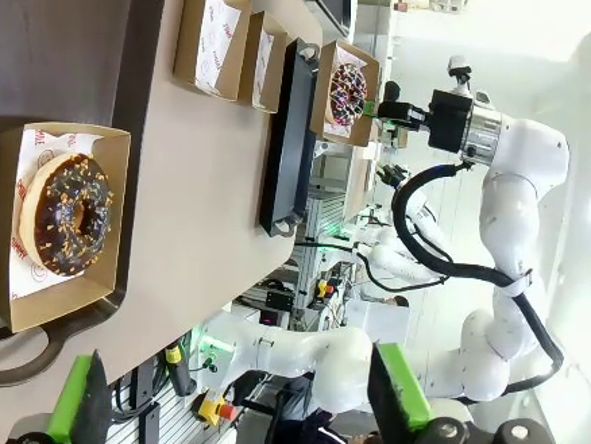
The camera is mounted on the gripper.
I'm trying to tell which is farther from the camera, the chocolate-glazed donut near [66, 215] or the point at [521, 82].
The point at [521, 82] is more distant.
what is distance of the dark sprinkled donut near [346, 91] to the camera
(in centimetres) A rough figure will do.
Close to 70 centimetres.
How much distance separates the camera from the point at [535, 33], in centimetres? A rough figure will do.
About 397 centimetres from the camera.
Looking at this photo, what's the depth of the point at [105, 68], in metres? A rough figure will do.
Somewhere near 0.39 metres.
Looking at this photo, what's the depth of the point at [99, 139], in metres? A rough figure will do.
About 0.38 metres.
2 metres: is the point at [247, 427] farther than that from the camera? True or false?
True.
